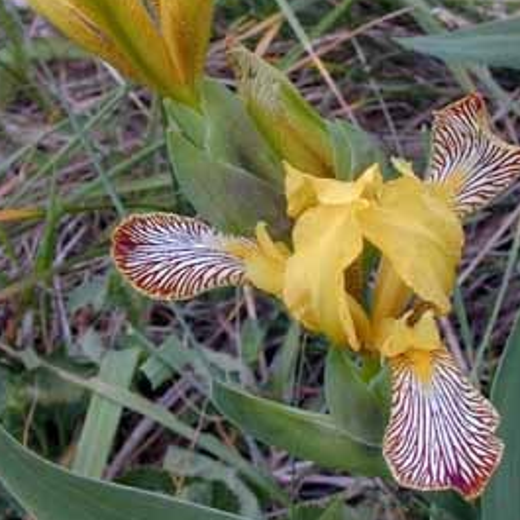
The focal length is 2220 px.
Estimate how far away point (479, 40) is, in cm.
42.9
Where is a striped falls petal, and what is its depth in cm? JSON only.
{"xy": [440, 426], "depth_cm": 30.4}
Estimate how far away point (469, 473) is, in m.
0.297
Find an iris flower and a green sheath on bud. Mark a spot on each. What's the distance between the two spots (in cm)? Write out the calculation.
Iris flower: at (395, 291), depth ≈ 32.6 cm
Green sheath on bud: at (283, 114), depth ≈ 32.9 cm
Gap in the image plane ≈ 3.1 cm
Depth gap = 32.9 - 32.6 = 0.3 cm
Distance = sqrt(gap in the image plane^2 + depth gap^2) = sqrt(3.1^2 + 0.3^2) = 3.1 cm
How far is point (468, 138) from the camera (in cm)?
33.7
